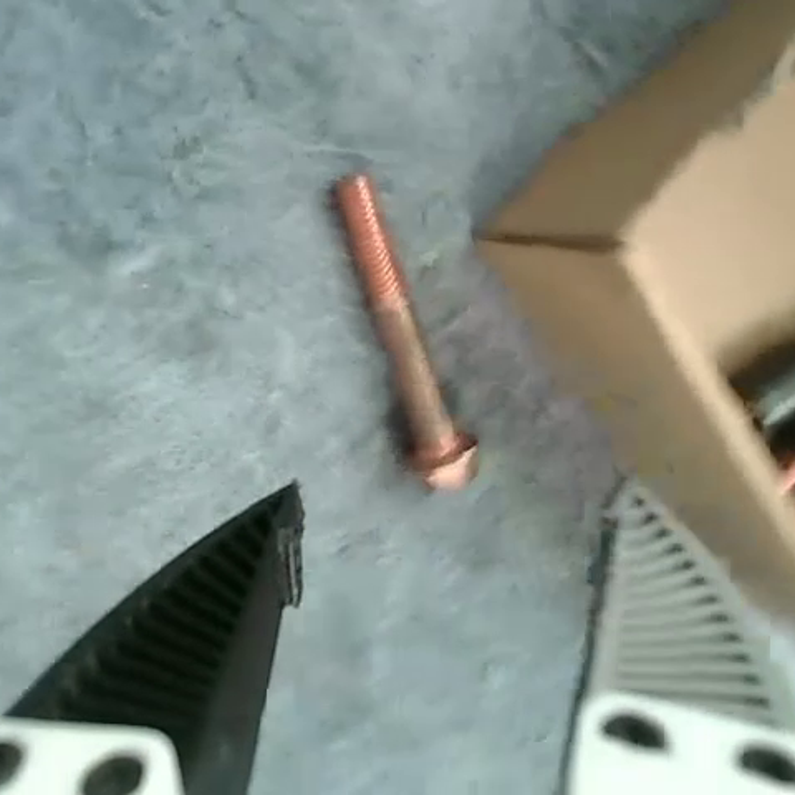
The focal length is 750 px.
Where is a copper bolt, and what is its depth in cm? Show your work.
Location: (443, 451)
Edge pixels: (337, 184), (457, 487)
Size in the image = √((457 − 337)² + (487 − 184)²) = 326 px
Physical size ≈ 7.8 cm
Depth = focal length × physical size / size in the image = 750 × 7.8 / 326 = 17.9 cm
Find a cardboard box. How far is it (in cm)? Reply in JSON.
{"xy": [698, 227], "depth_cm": 20.3}
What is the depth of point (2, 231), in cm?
14.5
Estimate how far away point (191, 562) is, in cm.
10.9
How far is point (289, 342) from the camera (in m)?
0.170
